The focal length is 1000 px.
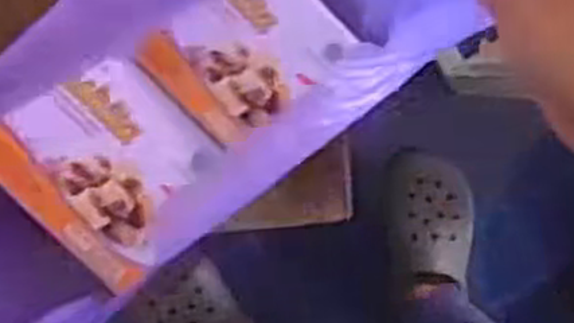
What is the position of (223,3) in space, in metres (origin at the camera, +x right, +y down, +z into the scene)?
(-0.040, -0.100, 0.636)

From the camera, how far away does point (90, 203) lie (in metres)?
0.637

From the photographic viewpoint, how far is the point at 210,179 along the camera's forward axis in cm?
65.5

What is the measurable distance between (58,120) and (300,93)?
151mm

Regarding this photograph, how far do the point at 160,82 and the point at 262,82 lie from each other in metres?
0.065

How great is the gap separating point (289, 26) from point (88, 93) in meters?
0.132

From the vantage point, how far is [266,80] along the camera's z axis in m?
0.647

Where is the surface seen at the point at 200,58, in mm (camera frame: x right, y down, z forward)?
(-55, -66, 641)

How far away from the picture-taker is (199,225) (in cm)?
65.8

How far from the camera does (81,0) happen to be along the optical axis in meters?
0.616

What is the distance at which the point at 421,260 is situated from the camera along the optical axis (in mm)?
490

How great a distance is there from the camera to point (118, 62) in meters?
0.631

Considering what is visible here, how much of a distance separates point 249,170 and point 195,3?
0.113 meters

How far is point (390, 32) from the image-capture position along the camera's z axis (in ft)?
2.080

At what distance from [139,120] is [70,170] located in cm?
5.2

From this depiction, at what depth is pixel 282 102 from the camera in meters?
0.649

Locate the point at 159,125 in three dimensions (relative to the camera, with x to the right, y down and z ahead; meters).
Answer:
(-0.081, -0.023, 0.645)
